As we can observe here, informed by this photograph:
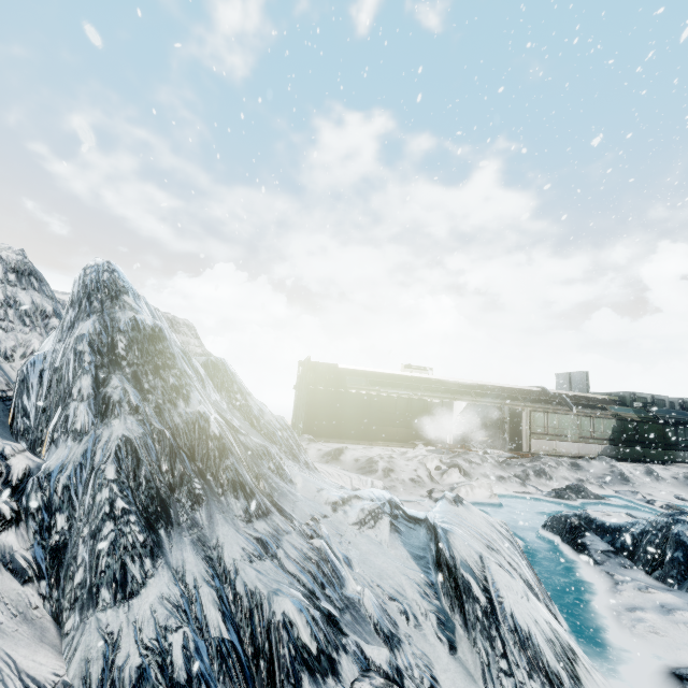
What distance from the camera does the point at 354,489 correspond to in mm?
10688

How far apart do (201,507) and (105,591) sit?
3.66 feet

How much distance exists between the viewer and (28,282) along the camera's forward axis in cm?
737

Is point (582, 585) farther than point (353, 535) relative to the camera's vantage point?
Yes

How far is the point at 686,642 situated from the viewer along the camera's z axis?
5004 millimetres

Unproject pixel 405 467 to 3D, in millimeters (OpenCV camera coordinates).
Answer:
(2521, 5021, 14031)

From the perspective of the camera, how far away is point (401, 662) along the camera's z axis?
376 cm

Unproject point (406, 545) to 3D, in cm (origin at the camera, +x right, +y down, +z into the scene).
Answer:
(101, 322, 550)

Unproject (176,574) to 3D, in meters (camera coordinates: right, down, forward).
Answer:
(-1.72, 2.38, 3.54)

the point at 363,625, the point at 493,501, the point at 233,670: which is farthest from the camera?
the point at 493,501

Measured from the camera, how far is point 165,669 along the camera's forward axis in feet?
9.45

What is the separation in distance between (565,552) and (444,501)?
491cm

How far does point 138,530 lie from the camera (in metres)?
3.71

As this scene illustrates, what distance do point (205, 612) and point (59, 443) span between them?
9.71 feet

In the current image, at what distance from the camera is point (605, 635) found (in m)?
5.32

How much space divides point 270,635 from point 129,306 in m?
5.58

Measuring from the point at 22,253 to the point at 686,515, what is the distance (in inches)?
804

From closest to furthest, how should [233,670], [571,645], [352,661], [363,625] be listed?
[233,670], [352,661], [363,625], [571,645]

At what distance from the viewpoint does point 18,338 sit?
6.57 meters

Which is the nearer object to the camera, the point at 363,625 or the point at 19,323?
the point at 363,625

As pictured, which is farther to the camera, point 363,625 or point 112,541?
point 363,625

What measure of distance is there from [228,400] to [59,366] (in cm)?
364

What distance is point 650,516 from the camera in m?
13.4
